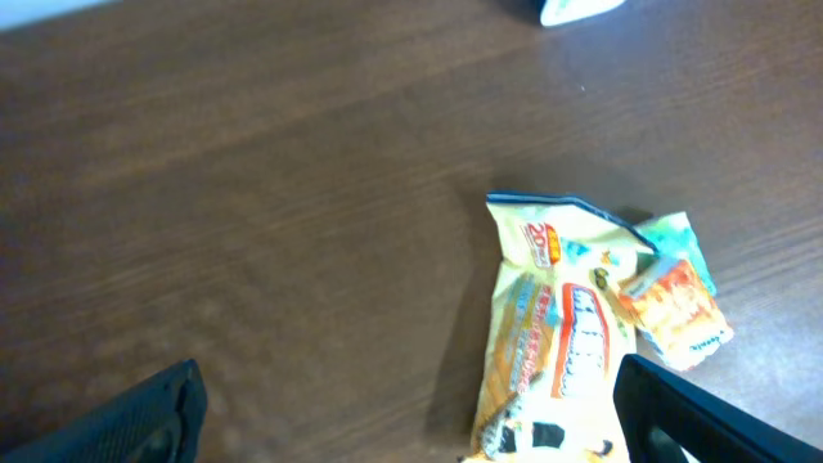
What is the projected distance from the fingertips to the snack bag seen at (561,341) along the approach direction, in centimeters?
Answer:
15.9
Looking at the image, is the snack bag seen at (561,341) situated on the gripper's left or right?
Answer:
right
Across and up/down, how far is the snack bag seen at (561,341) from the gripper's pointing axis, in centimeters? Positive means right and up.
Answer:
10.4, -12.6
